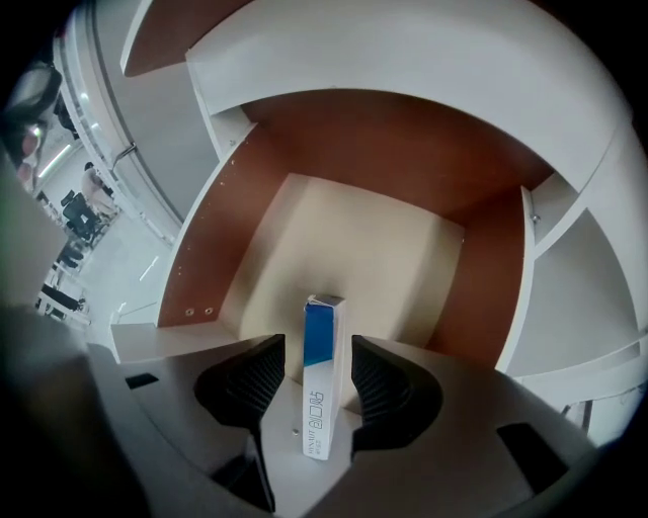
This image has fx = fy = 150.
**What is the depth value of the point at 396,233? Round it.**
approx. 16 centimetres

**If you measured straight from the point at 383,354 to the point at 193,241 with a ruler, what would you get? Round it.**
approx. 19 centimetres

**Depth-wise, how much farther is the point at 238,283 than the point at 218,200? Round it.**
approx. 6 centimetres

**Estimate the camera's range to the point at 193,241. Round it.**
approx. 13 centimetres

**Quick sanity check: the point at 345,188 more than 10 centimetres out from the camera?**
yes

**The point at 383,354 — depth? Round it.**
approx. 6 centimetres

**Estimate the distance that separates the point at 218,200 and the point at 238,283. Round it.**
approx. 12 centimetres

**Say the depth of the point at 446,288. Round it.**
approx. 14 centimetres

